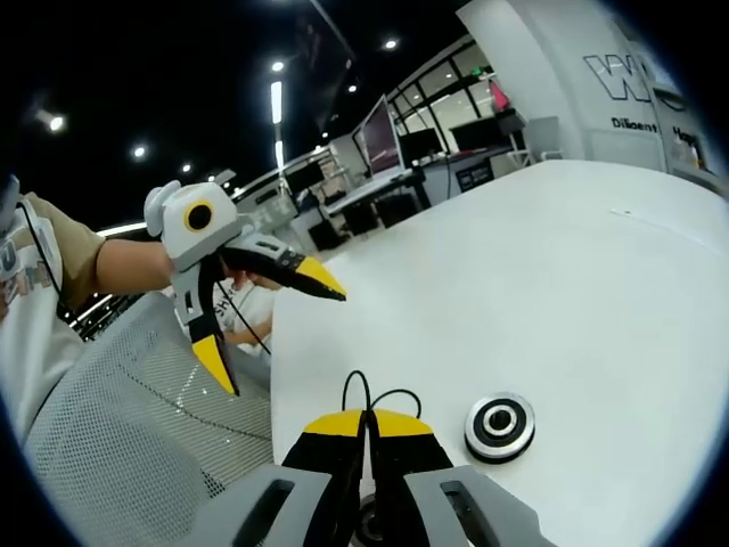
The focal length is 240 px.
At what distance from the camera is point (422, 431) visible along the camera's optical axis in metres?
0.078

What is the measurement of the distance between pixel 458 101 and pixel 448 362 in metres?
3.195

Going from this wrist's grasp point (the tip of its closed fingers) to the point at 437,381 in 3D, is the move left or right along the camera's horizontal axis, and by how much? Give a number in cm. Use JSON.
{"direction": "right", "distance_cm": 5.0}

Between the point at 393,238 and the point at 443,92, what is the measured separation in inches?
119.56

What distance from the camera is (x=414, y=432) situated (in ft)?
0.257

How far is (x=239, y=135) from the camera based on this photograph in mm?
2338

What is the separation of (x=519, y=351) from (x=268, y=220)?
3862mm

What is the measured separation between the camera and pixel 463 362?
0.566 ft

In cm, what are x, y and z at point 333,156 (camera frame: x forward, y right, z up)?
(367.0, -59.1, 225.9)

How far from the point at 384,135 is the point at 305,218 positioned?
2500 millimetres

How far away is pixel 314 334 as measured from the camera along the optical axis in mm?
303

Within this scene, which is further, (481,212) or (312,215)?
(312,215)

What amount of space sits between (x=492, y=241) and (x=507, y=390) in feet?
0.781

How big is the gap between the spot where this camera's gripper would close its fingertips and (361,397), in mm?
69

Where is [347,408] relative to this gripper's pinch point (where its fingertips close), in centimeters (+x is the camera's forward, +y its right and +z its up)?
(5.6, -2.0, -3.7)

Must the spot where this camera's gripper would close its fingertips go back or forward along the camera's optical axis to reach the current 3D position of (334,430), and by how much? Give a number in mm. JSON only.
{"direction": "back", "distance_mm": 45}

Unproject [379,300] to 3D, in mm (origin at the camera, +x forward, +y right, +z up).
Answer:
(308, 16, -15)

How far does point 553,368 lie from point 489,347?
58 mm

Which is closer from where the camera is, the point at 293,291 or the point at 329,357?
the point at 329,357

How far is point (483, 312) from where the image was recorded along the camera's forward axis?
0.207 metres

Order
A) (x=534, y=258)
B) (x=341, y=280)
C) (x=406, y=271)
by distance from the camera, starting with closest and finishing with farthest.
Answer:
(x=534, y=258)
(x=406, y=271)
(x=341, y=280)

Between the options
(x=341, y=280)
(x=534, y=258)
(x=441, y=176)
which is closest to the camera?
(x=534, y=258)

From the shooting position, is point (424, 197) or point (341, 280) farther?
point (424, 197)

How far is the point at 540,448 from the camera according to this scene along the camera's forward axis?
0.289 ft

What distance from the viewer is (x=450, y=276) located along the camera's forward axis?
0.283 meters

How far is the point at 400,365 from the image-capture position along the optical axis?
0.659 feet

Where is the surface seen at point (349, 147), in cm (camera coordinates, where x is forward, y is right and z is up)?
(374.6, -32.8, 249.5)
